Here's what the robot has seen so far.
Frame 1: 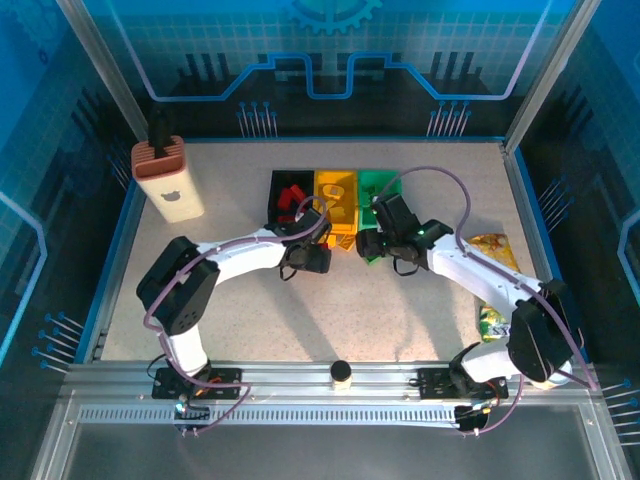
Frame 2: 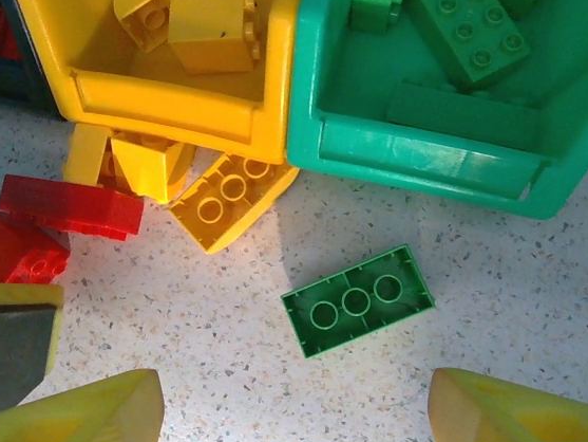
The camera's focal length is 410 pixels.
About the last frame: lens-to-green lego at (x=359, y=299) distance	19.3cm
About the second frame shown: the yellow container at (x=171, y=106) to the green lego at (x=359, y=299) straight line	12.7cm
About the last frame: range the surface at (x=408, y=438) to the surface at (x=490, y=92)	17.6cm
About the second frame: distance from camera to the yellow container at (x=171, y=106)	19.6cm
